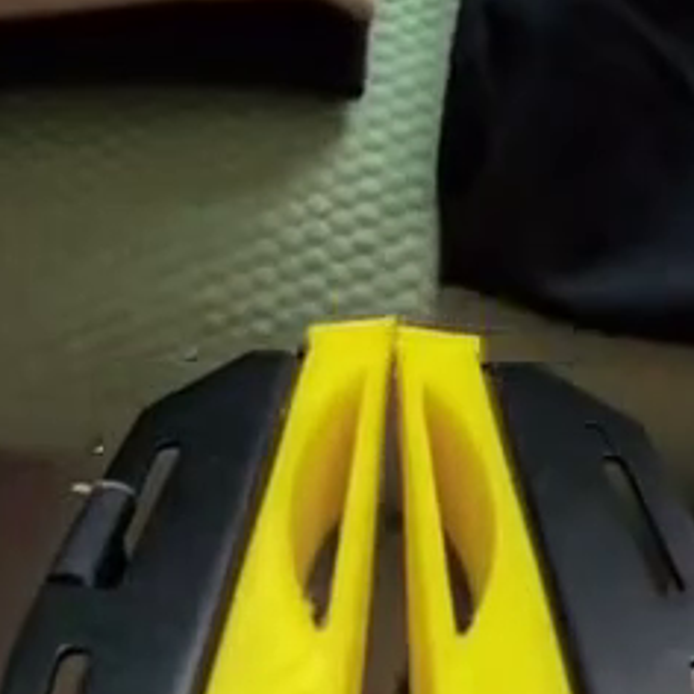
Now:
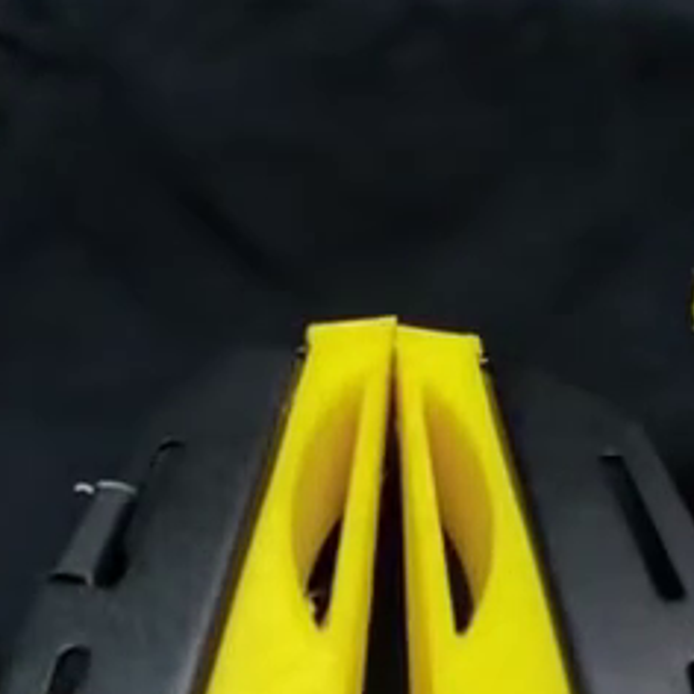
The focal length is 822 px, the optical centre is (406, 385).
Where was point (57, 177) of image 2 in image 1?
out of view
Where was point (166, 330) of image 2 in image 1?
out of view
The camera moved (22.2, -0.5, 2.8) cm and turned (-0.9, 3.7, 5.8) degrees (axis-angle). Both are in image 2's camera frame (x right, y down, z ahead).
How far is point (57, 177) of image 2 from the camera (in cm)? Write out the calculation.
Match in image 1: out of view, so can't triangulate
Estimated depth ≈ 24.0 cm
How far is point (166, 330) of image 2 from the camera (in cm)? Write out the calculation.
Match in image 1: out of view, so can't triangulate
Estimated depth ≈ 23.5 cm
